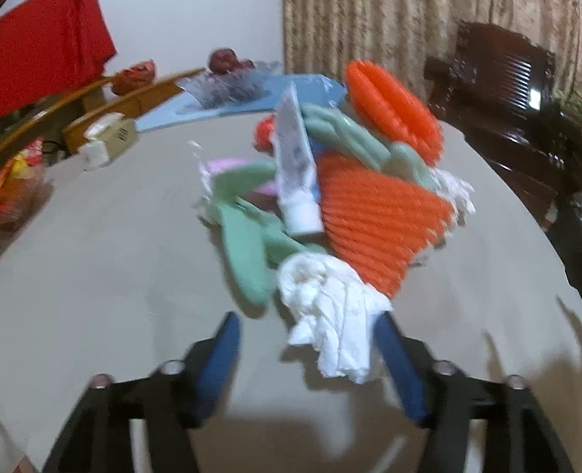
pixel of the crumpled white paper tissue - (333, 314)
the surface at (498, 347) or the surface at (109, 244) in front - The surface at (498, 347)
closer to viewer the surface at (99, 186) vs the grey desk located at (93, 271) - The grey desk located at (93, 271)
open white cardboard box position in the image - Not visible
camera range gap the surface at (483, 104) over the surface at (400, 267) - 106cm
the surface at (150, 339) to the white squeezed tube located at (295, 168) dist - 16cm
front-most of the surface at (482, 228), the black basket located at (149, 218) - Black basket not visible
